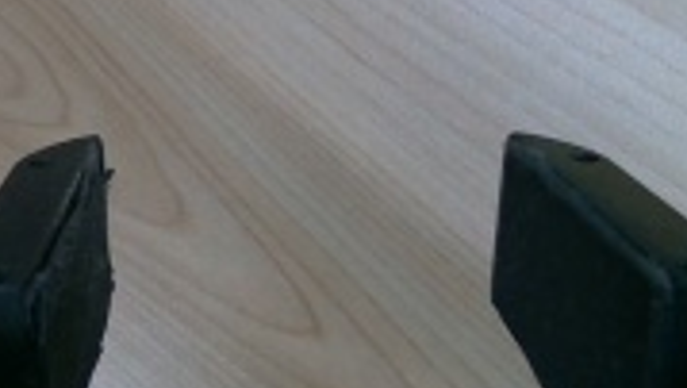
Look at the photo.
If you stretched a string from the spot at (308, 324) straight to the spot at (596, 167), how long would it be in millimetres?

105

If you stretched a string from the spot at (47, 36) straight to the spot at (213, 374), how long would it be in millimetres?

88

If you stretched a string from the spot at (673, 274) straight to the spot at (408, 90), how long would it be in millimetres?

125

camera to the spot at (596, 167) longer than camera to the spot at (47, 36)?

no

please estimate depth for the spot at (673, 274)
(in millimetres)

75

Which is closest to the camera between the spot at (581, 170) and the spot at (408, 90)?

spot at (581, 170)

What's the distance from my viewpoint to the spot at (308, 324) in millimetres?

189

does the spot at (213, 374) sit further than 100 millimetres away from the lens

yes

